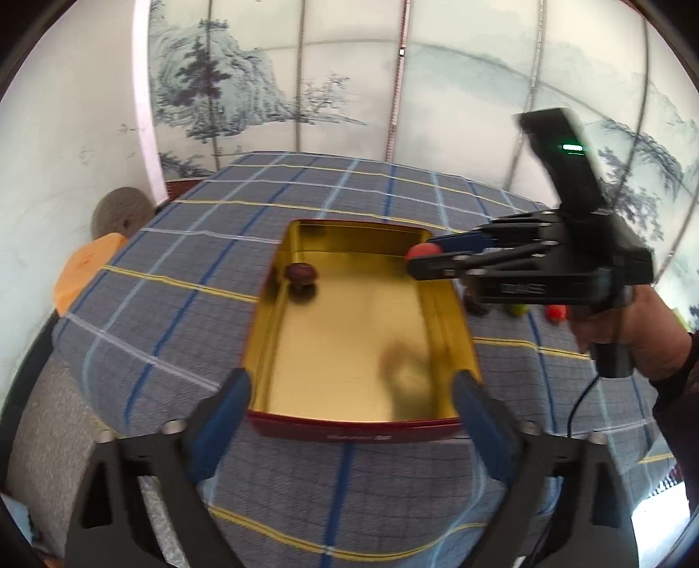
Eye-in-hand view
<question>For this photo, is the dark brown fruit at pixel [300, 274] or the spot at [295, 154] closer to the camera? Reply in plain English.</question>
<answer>I'd say the dark brown fruit at pixel [300, 274].</answer>
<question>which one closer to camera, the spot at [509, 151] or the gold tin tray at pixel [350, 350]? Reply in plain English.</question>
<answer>The gold tin tray at pixel [350, 350].</answer>
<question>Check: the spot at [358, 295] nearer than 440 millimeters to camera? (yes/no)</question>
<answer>Yes</answer>
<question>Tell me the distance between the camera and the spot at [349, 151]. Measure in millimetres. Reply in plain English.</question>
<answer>Its depth is about 1004 millimeters.</answer>
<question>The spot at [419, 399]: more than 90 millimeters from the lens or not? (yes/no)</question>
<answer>Yes</answer>
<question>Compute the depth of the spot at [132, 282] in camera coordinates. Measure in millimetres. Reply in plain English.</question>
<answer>It's roughly 282 millimeters from the lens.</answer>
